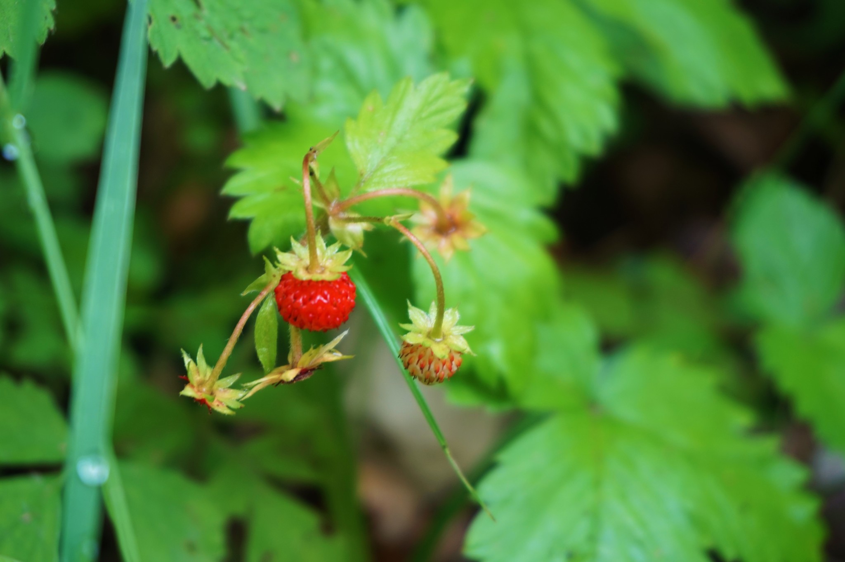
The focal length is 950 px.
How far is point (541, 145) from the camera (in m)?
0.202
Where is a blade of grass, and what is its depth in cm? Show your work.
Location: (407, 379)
Edge pixels: (354, 267), (491, 518)
Apparent span = √((491 − 354)² + (518 − 267)²) = 286 px
Real span ≈ 3.9 cm
Distance from the camera = focal length × real span ÷ apparent span = 950 × 3.9 ÷ 286 = 13.0 cm
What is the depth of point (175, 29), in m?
0.146
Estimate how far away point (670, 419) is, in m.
0.198
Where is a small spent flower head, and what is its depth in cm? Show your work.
Location: (448, 224)
Edge pixels: (444, 257), (451, 176)
Apparent span = √((451 − 444)² + (257 − 176)²) = 81 px
Real span ≈ 1.3 cm
Distance from the camera = focal length × real span ÷ apparent span = 950 × 1.3 ÷ 81 = 15.2 cm
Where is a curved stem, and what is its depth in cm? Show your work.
Location: (309, 211)
Edge pixels: (306, 154), (312, 270)
Apparent span = √((312 − 306)² + (270 − 154)²) = 116 px
Real span ≈ 1.5 cm
Distance from the camera = focal length × real span ÷ apparent span = 950 × 1.5 ÷ 116 = 12.3 cm
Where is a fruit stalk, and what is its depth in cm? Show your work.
Location: (433, 271)
Edge pixels: (396, 220), (442, 333)
Apparent span = √((442 − 396)² + (333 − 220)²) = 122 px
Real span ≈ 1.6 cm
Distance from the camera = focal length × real span ÷ apparent span = 950 × 1.6 ÷ 122 = 12.5 cm
